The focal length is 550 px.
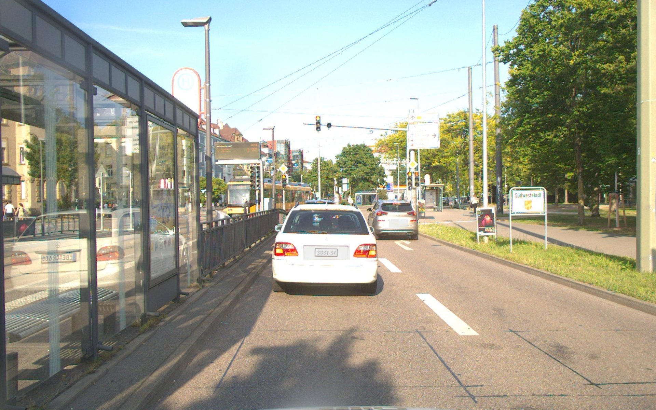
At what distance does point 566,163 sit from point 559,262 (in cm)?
1646

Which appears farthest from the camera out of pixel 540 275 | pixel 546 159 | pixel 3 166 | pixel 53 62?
pixel 546 159

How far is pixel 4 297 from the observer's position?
3144mm

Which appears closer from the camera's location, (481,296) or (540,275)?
(481,296)

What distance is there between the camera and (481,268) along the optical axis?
13244mm

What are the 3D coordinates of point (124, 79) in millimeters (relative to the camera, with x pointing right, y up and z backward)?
(-2021, 1123, -5328)

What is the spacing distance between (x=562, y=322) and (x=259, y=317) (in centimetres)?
400

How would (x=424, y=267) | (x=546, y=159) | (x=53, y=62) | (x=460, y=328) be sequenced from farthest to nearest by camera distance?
1. (x=546, y=159)
2. (x=424, y=267)
3. (x=460, y=328)
4. (x=53, y=62)

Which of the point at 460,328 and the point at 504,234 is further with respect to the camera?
the point at 504,234

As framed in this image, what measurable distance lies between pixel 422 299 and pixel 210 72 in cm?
565

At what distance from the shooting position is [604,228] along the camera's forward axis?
73.7ft

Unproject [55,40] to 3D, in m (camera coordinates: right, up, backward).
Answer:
(-1.98, 1.10, -3.94)

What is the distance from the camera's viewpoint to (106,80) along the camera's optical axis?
4893mm

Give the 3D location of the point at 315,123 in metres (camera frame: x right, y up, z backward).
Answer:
(-1.03, 4.22, -31.13)

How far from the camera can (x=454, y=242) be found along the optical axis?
790 inches

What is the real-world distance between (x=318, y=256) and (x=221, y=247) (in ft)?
10.4

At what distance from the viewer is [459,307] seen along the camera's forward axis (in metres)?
8.25

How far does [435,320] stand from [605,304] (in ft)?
10.7

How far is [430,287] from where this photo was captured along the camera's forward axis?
33.5ft

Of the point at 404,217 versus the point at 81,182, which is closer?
the point at 81,182

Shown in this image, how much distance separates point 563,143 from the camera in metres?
26.3

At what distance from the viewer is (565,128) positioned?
2388cm

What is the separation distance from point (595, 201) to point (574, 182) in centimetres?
738
